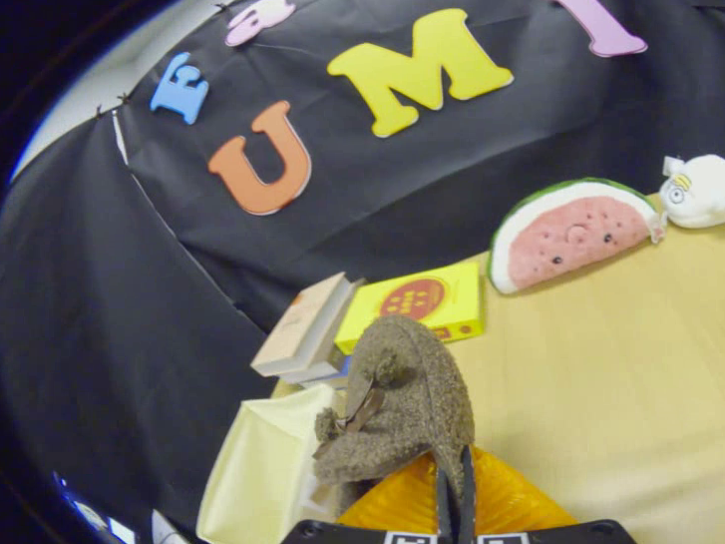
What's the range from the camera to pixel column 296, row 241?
94.6 cm
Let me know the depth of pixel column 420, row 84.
62.5 cm
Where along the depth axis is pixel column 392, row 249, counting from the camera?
87.9 cm
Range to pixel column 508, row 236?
48.0 cm
